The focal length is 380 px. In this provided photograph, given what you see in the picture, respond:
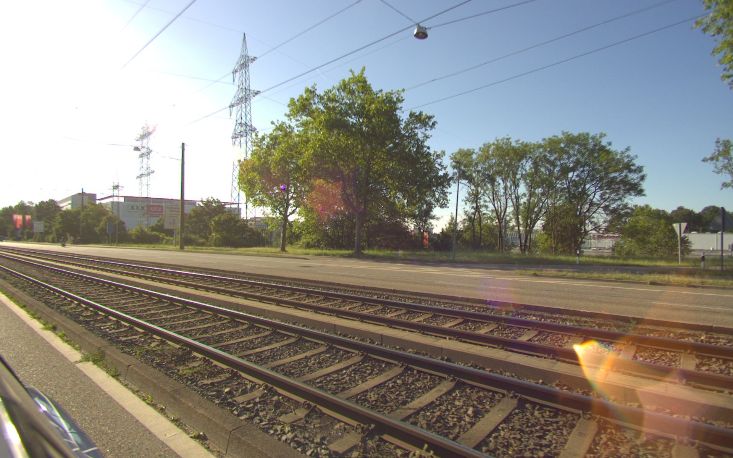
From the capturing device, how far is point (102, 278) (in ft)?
47.4

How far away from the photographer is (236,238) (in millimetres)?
59670

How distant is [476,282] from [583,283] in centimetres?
412

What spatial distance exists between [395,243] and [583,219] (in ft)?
82.1

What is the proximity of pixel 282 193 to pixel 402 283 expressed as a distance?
2438 cm

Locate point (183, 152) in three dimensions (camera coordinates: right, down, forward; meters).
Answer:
(-20.14, -8.32, 43.33)

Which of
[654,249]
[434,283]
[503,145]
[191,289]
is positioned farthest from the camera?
[654,249]

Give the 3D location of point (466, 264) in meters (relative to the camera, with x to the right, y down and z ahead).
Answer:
(6.72, 2.26, 24.14)

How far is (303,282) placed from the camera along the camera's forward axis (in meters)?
11.9

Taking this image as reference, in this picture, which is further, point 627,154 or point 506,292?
point 627,154

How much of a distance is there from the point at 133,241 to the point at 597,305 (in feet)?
241

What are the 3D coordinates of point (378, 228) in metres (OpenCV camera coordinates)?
(2.34, 0.05, 51.76)

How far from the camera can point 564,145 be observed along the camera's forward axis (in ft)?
160

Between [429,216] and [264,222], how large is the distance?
22941mm

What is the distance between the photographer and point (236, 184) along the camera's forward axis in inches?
1495

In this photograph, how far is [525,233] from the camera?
171ft

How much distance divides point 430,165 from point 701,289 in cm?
1924

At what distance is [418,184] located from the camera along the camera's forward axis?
27343 millimetres

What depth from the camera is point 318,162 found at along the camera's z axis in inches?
1064

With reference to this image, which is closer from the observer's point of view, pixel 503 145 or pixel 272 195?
pixel 272 195

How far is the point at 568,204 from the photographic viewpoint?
42967mm

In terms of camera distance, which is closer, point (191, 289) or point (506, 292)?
point (506, 292)

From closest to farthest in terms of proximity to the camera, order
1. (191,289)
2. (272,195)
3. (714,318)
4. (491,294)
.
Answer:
1. (714,318)
2. (491,294)
3. (191,289)
4. (272,195)
